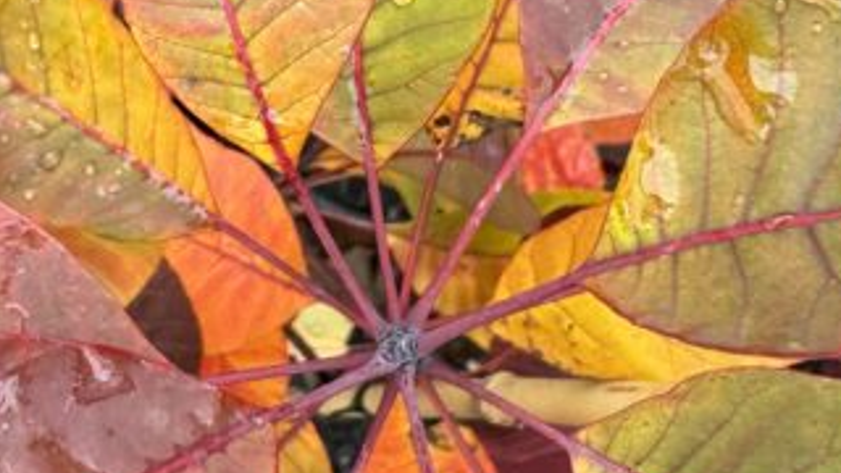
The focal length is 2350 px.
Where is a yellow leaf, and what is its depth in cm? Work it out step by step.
Pixel: (592, 319)
Opposite edges: (508, 266), (787, 363)
Apparent size = sqrt((787 - 508)^2 + (363 - 266)^2) = 295 px
Actual size: about 5.3 cm
Depth = focal length * actual size / apparent size = 2350 * 5.3 / 295 = 42.2 cm
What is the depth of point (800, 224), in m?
0.35
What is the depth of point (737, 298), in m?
0.35
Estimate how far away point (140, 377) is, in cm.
33.9
